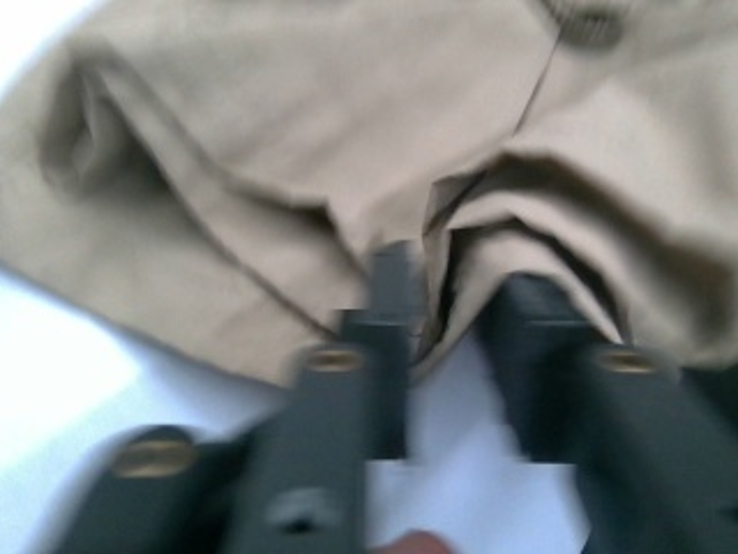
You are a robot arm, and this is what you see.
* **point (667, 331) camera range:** 0.129m
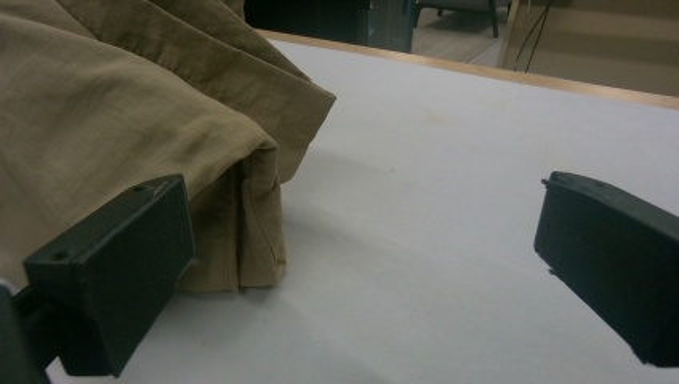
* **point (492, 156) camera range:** 0.273m
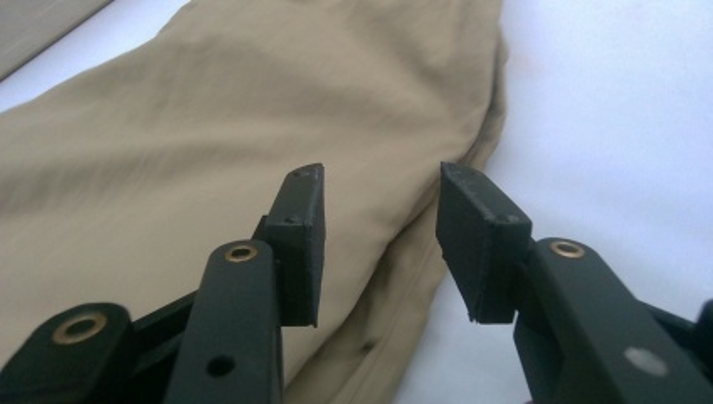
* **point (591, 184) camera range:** 0.163m
